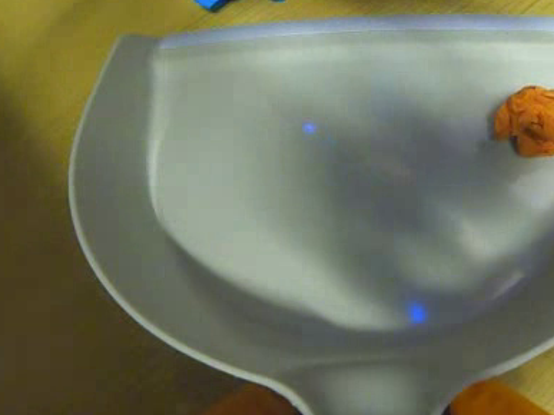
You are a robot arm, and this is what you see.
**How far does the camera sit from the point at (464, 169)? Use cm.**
about 14.1 centimetres

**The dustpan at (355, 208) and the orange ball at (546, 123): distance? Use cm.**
about 7.3 centimetres

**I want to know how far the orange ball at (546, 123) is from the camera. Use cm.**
about 13.0 centimetres

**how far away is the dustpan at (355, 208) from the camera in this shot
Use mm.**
about 150 millimetres

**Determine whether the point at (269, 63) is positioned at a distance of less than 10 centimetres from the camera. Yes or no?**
no

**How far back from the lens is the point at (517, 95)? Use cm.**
about 13.7 centimetres

